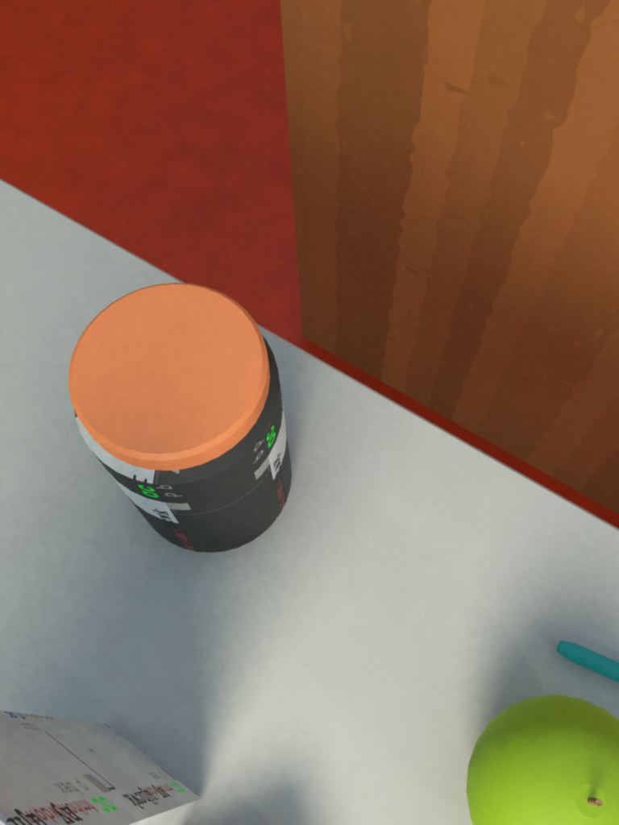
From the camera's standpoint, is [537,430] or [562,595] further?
[537,430]

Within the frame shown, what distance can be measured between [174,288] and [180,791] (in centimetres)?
22.5

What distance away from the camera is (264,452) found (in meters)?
0.33

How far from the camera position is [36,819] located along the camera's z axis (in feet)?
0.59

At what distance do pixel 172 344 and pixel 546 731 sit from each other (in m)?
0.22

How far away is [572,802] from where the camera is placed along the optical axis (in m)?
0.29

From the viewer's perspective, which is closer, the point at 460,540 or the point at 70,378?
the point at 70,378

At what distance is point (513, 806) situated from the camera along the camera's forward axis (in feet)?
0.99

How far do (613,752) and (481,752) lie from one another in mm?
53

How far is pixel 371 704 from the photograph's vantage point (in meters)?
0.38

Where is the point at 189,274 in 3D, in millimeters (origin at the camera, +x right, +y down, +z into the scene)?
(-221, -254, 1398)

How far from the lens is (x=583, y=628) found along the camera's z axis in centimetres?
39.1

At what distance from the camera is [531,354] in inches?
38.48

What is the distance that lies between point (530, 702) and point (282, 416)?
0.17m

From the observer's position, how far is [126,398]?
0.30m

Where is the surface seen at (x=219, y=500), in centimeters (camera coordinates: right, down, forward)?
(-3.9, 3.9, 33.2)
